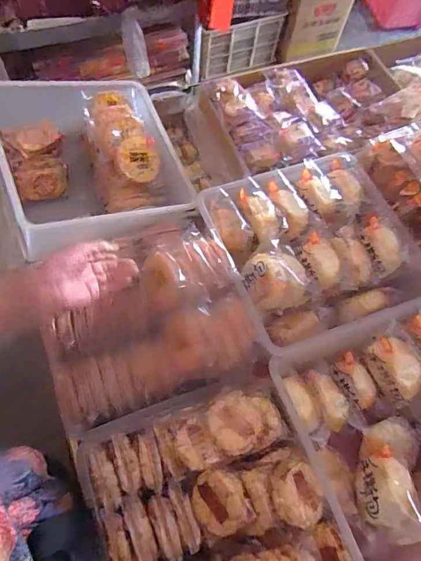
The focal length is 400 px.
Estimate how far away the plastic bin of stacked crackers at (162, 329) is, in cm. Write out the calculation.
Opposite edges: (45, 349), (236, 274)
Real size ≈ 30.9 cm
Apparent size = sqrt((236 - 45)^2 + (349 - 274)^2) = 205 px
Depth = focal length * real size / apparent size = 400 * 30.9 / 205 = 60.3 cm
